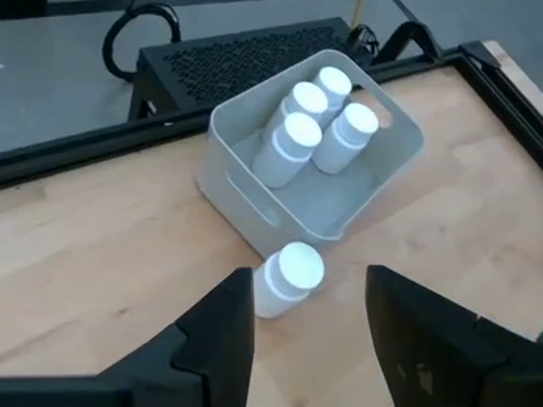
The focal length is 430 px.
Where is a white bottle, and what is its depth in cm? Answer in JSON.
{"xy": [288, 275], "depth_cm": 29.8}
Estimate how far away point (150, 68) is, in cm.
80.8
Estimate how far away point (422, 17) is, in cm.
252.7
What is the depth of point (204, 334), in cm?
7.0
